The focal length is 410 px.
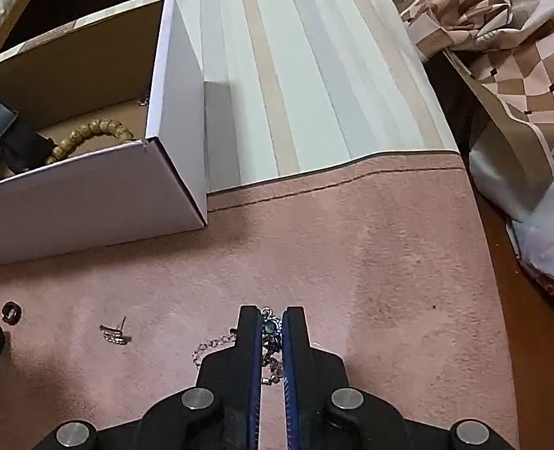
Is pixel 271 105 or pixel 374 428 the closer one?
pixel 374 428

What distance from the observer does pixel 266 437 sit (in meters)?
0.15

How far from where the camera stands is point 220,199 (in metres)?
0.21

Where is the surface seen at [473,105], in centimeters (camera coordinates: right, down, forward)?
(32.7, -19.6, 59.7)

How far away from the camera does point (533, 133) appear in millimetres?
454

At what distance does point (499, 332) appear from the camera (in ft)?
0.54

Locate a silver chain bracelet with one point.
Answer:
(273, 333)

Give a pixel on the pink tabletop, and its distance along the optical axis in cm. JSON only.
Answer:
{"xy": [372, 294], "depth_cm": 17.8}

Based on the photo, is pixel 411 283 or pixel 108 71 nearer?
pixel 411 283

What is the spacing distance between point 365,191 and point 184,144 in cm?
9.3

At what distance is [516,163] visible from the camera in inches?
21.43

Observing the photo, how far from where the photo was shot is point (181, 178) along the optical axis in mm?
171

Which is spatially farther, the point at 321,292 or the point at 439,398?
the point at 321,292

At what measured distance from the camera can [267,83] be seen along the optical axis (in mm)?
254

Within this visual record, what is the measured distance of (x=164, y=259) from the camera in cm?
20.2

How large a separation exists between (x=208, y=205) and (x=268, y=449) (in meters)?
0.13

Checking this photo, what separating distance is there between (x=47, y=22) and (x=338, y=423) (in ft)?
5.94

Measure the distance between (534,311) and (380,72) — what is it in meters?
0.53

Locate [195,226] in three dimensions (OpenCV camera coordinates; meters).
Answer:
(-0.042, 0.001, 0.205)
